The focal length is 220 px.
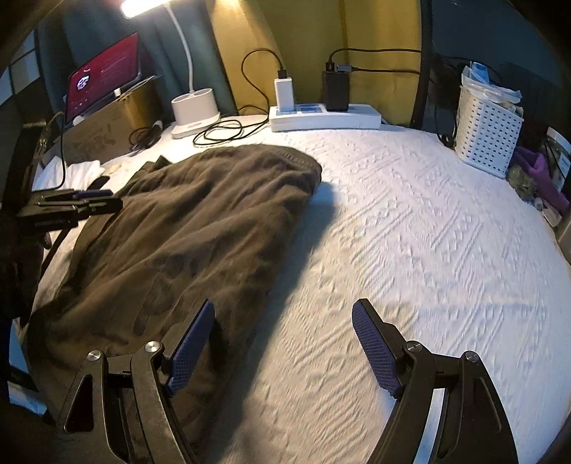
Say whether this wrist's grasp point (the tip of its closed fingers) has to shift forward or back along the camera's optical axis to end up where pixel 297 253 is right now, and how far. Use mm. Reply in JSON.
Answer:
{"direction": "forward", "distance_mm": 43}

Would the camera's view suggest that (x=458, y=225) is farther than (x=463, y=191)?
No

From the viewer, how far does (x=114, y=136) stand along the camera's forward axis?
1.064 ft

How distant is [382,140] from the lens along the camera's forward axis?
0.923 ft

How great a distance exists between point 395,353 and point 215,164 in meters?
0.22

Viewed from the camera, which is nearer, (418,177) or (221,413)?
(221,413)

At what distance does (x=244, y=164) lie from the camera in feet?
0.66

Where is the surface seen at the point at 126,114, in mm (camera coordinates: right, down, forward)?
(-315, -263, 298)

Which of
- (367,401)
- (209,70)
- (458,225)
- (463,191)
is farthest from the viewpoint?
(209,70)

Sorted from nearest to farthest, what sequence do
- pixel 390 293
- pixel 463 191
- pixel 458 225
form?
pixel 390 293 < pixel 458 225 < pixel 463 191

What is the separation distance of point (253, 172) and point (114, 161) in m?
0.40

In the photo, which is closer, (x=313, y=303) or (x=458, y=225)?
(x=313, y=303)

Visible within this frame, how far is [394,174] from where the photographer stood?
8.89 inches

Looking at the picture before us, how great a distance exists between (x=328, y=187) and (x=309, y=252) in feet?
0.28

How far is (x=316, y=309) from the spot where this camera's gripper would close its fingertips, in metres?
0.03

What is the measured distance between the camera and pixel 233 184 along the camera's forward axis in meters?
0.20

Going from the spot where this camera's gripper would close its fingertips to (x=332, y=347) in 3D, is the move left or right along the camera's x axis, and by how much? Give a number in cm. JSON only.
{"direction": "right", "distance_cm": 2.9}

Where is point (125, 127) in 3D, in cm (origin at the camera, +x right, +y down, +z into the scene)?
(-32.6, -24.3, 31.8)

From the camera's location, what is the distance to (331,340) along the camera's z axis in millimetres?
128

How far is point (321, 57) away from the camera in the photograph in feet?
0.88

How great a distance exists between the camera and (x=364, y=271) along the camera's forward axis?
0.16 meters

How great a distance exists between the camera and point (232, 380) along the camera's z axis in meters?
0.12

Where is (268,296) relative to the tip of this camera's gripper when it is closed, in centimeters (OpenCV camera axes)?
(-1.2, 0.0, 2.3)

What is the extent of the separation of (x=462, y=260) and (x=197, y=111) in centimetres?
49.1

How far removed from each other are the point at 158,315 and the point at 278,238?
0.10 m

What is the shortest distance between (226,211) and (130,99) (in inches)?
15.08

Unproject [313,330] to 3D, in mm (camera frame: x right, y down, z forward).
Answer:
(19, 55, 134)
